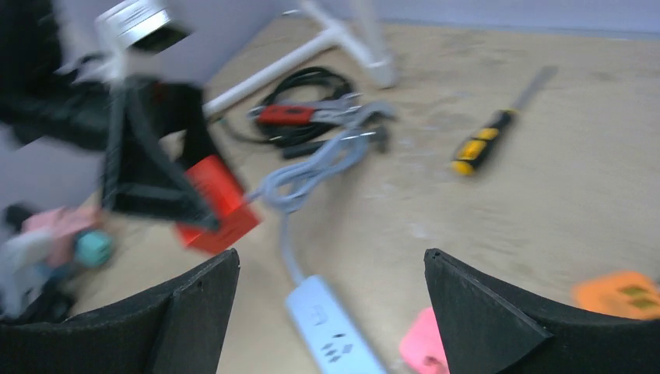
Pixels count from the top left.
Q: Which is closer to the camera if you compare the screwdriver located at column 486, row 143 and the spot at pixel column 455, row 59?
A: The screwdriver located at column 486, row 143 is in front.
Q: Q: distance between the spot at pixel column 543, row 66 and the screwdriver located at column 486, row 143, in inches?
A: It's about 6.4 inches.
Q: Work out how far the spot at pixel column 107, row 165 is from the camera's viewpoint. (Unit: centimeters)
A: Looks like 23.7 centimeters.
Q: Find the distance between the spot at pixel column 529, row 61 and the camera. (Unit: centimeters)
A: 44.6 centimeters.
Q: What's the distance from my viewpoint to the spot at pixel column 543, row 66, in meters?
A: The spot at pixel column 543, row 66 sits about 0.432 meters away.
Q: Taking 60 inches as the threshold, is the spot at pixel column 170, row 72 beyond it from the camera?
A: No.
